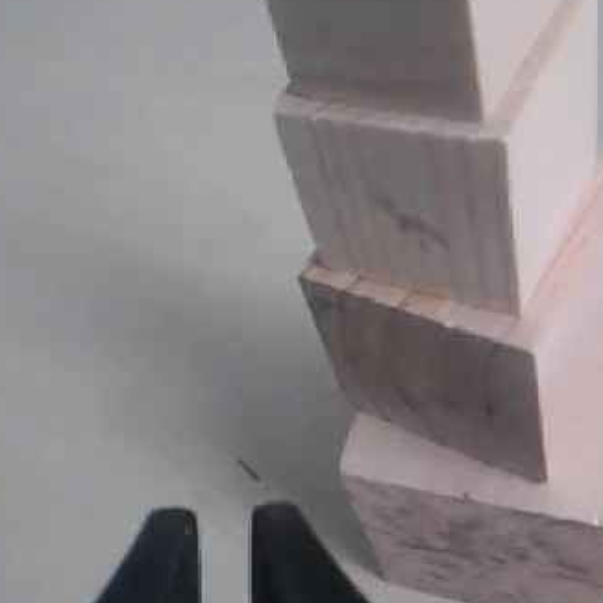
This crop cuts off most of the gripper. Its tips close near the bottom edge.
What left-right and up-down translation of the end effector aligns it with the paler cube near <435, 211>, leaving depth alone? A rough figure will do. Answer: 0.04m right, then 0.03m up
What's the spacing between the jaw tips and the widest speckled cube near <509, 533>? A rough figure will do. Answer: 0.15m
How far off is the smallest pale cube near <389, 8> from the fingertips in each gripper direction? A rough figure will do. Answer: 0.03m right, then 0.07m up, then 0.06m forward
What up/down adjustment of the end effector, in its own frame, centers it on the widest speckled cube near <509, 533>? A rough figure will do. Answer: 0.07m down
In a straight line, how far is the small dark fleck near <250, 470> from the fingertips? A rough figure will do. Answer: 0.24m
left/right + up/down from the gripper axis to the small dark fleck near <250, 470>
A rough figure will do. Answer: 0.02m right, then 0.11m down
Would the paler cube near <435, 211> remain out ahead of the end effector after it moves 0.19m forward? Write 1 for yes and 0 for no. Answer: 0
